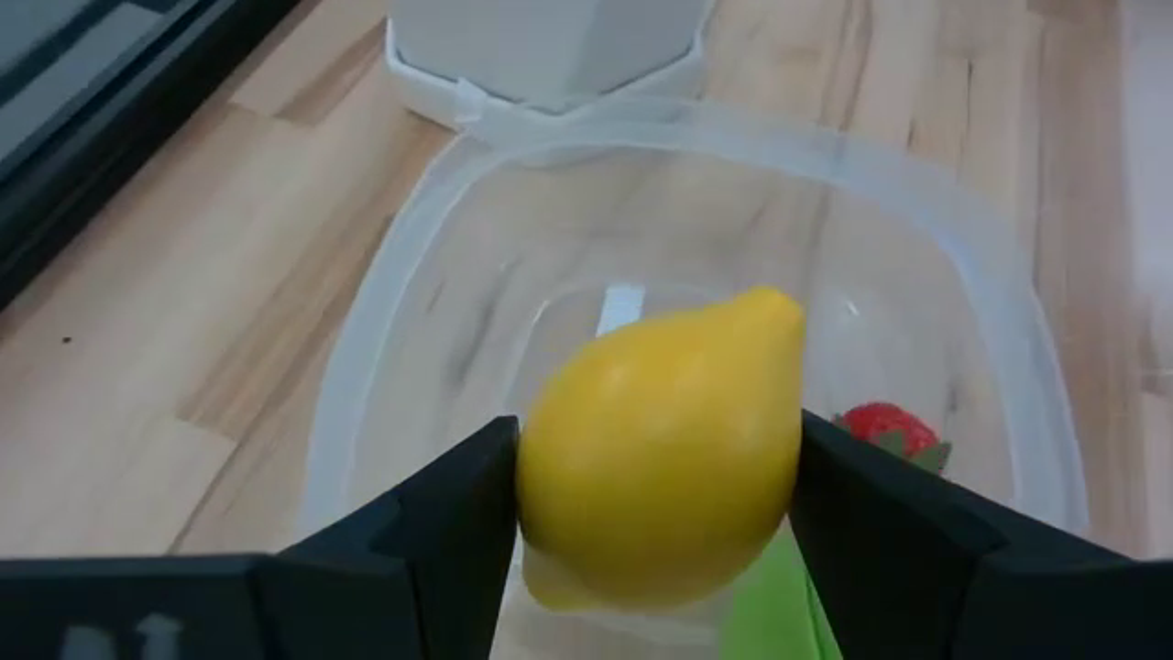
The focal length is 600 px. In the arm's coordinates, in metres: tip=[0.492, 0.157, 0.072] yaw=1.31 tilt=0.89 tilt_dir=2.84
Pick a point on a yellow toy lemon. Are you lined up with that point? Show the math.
Yellow toy lemon: pixel (664, 446)
Going straight down, the gripper lands at: (646, 439)
Gap right in the picture ≈ -0.001 m
Gap up in the picture ≈ -0.012 m
Picture right, in the arm's axes = (cos(yaw), sin(yaw)) = (cos(1.31), sin(1.31)) = (0.258, 0.966)
Picture up, in the arm's axes = (-sin(yaw), cos(yaw)) = (-0.966, 0.258)
Move = gap right · picture right + gap up · picture up = -0.001 · (0.258, 0.966) + (-0.012) · (-0.966, 0.258) = (0.011, -0.004) m
Goal = tip + move = (0.492, 0.157) + (0.011, -0.004) = (0.503, 0.153) m
Distance to move = √(0.011² + (-0.004)²) = 0.012 m
Lined up (within 0.02 m)? 0.012 < 0.02, so yes
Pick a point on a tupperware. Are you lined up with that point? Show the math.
Tupperware: pixel (999, 349)
Going straight down, the gripper lands at: (646, 439)
Gap right in the picture ≈ 0.099 m
Gap up in the picture ≈ 0.037 m
Picture right, in the arm's axes = (cos(yaw), sin(yaw)) = (cos(1.31), sin(1.31)) = (0.258, 0.966)
Picture up, in the arm's axes = (-sin(yaw), cos(yaw)) = (-0.966, 0.258)
Move = gap right · picture right + gap up · picture up = 0.099 · (0.258, 0.966) + 0.037 · (-0.966, 0.258) = (-0.010, 0.105) m
Goal = tip + move = (0.492, 0.157) + (-0.010, 0.105) = (0.482, 0.262) m
Distance to move = √((-0.010)² + 0.105²) = 0.105 m
Lined up (within 0.02 m)? 0.105 ≥ 0.02, so no
